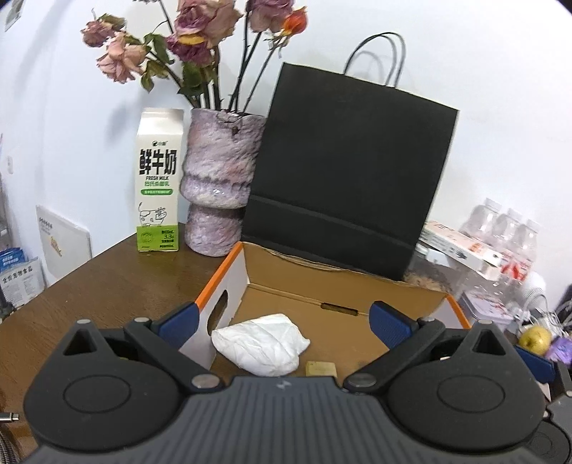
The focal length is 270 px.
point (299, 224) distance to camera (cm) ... 38.6
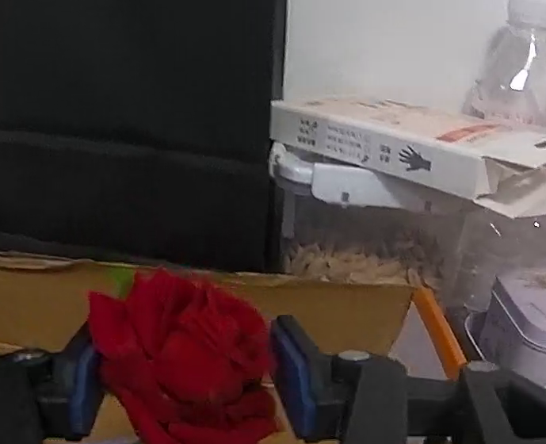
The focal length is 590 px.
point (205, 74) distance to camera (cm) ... 28.0
